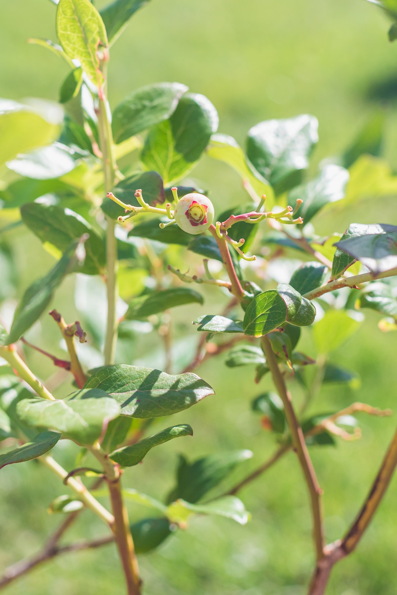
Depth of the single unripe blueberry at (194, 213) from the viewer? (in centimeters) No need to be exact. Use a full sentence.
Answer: The single unripe blueberry at (194, 213) has a depth from the camera of 23 cm.
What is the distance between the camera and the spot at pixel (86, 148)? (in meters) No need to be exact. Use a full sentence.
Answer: The z-distance from the camera to the spot at pixel (86, 148) is 0.30 m.
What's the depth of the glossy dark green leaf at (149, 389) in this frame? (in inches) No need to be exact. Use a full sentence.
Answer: From the viewpoint of this photo, the glossy dark green leaf at (149, 389) is 9 in away.
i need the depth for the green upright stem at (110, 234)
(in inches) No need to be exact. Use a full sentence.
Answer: From the viewpoint of this photo, the green upright stem at (110, 234) is 11 in away.
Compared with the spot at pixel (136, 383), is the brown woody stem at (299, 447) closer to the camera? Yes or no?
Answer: No.
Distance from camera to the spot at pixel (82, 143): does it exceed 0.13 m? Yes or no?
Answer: Yes.
